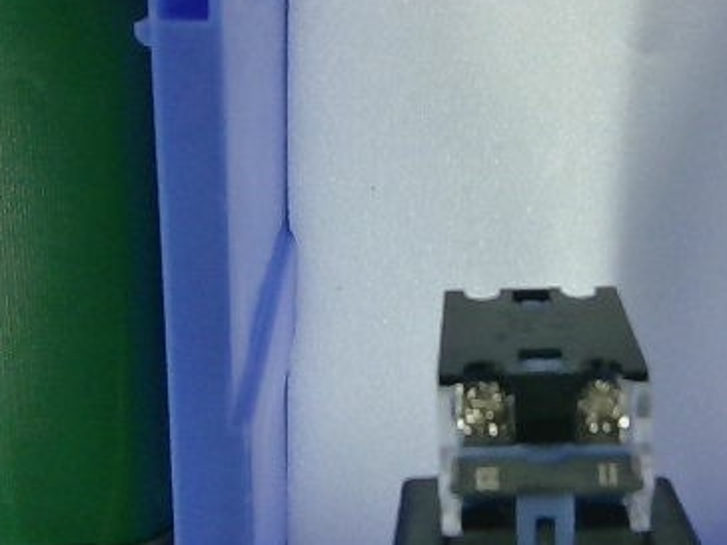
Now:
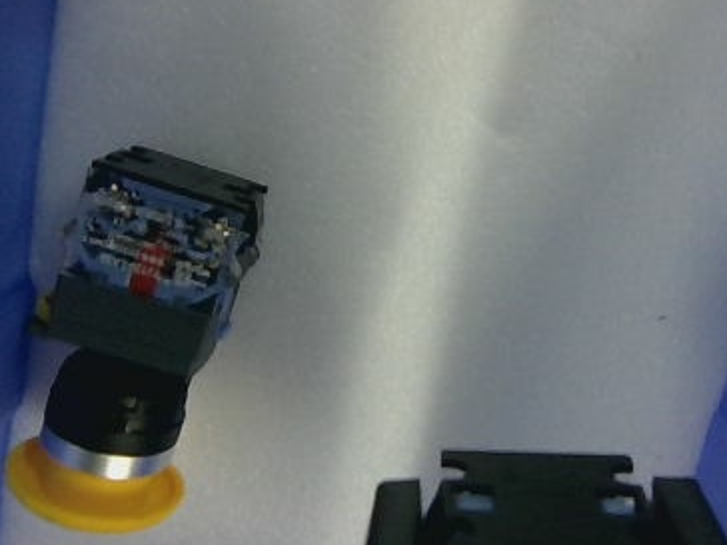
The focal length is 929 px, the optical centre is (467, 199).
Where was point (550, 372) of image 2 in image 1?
[702, 234]
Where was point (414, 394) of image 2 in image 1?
[600, 269]
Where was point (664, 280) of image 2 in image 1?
out of view
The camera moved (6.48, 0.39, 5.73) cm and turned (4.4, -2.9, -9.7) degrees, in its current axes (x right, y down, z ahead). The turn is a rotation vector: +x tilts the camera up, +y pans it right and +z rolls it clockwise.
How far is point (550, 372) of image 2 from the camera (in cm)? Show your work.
Same point in image 1: (702, 234)
Lens distortion: small
Without the rotation = (702, 234) rotated by (-4.4, 2.9, 9.7) degrees = (739, 351)
Disparity in x = 739 - 550 = 189 px
Pixels from centre = 739 - 467 = 272 px
Depth = (focal length × move right - pixels from centre × move ahead) / disparity = (929 × 6.48 - 272 × 5.73) / 189 = (6019.92 - 1558.56) / 189 = 4461.36 / 189 = 23.6 cm
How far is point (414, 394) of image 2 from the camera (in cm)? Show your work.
Same point in image 1: (600, 269)
Lens distortion: small
Without the rotation = (600, 269) rotated by (-4.4, 2.9, 9.7) degrees = (630, 368)
Disparity in x = 630 - 414 = 216 px
Pixels from centre = 630 - 467 = 163 px
Depth = (focal length × move right - pixels from centre × move ahead) / disparity = (929 × 6.48 - 163 × 5.73) / 216 = (6019.92 - 933.99) / 216 = 5085.93 / 216 = 23.5 cm
